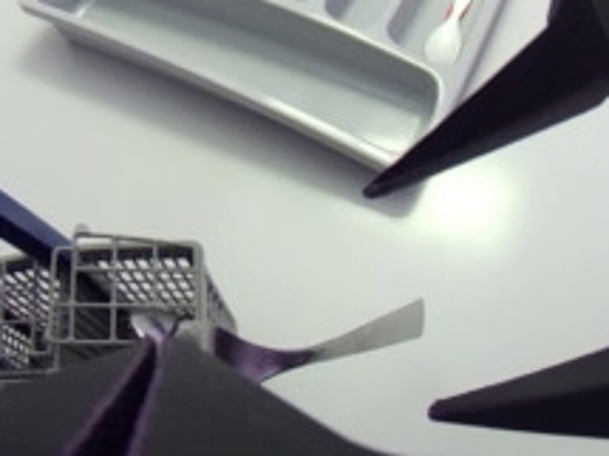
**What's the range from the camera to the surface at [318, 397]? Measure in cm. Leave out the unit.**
39.0

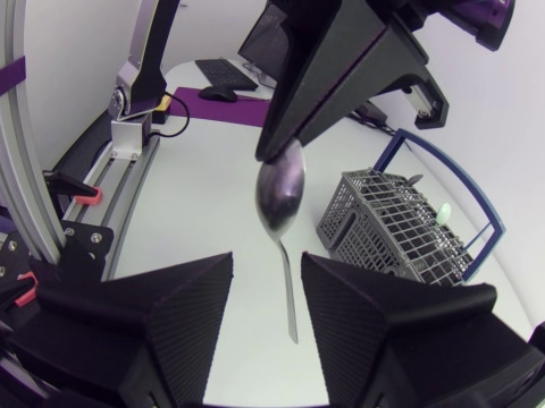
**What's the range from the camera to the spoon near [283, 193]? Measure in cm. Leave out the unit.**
8.7

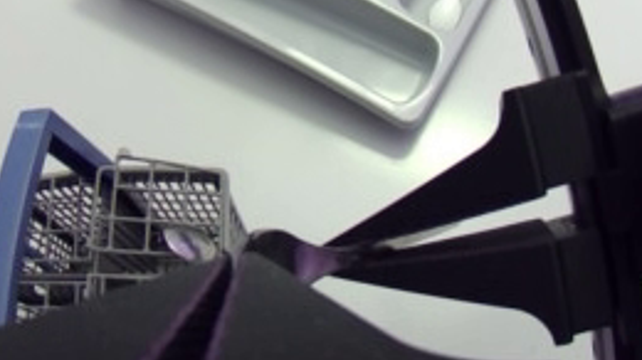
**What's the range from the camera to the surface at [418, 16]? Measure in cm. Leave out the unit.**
48.7

